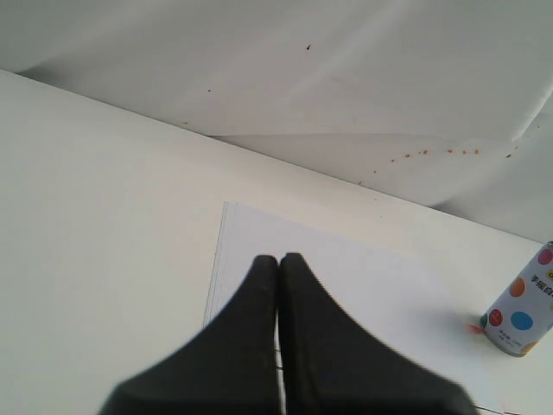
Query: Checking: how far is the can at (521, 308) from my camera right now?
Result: Roughly 47.5 centimeters.
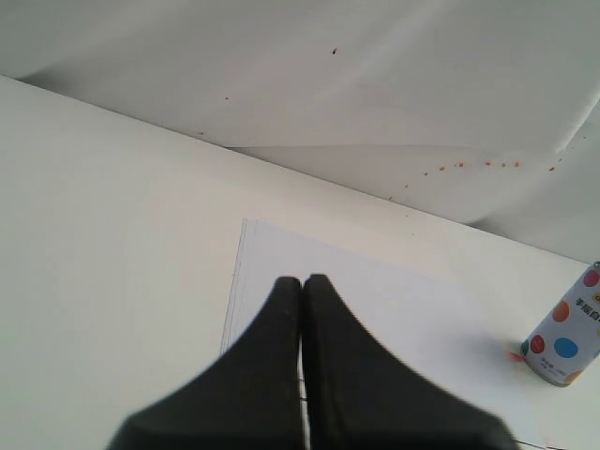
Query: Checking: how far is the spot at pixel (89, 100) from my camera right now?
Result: Roughly 62.5 centimeters.
